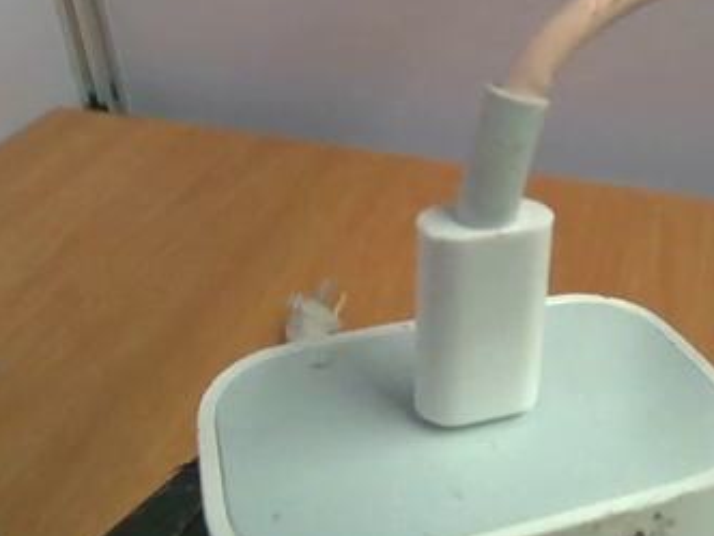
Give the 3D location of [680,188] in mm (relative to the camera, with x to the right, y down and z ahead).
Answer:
(261, -63, 651)

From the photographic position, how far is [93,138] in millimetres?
729

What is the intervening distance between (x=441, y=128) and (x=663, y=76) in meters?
0.191

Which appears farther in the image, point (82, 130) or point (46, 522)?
point (82, 130)

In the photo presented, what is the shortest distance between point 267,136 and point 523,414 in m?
0.658

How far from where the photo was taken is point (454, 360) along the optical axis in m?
0.069

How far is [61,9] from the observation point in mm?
769

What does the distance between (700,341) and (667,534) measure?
1.433ft

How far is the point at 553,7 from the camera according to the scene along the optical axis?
0.612m

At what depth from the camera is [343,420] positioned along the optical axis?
0.073 meters

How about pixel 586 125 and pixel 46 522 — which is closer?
pixel 46 522

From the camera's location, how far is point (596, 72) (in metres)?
0.623

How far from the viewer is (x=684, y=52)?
0.587 m

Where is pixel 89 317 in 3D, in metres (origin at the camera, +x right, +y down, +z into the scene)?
(-0.160, 0.028, 0.541)

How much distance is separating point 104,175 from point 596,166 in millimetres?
391

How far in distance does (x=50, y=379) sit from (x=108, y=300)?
0.069m

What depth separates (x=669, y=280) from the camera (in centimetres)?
51.9

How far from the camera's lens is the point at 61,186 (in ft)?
2.195

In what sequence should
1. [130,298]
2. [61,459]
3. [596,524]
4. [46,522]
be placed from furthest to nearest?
[130,298] > [61,459] > [46,522] > [596,524]

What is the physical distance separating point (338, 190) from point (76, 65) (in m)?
0.323

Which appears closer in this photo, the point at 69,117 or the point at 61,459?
the point at 61,459

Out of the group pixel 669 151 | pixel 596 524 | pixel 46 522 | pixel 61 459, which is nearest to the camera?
pixel 596 524

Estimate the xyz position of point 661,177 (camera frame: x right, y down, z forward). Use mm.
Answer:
(246, -72, 653)
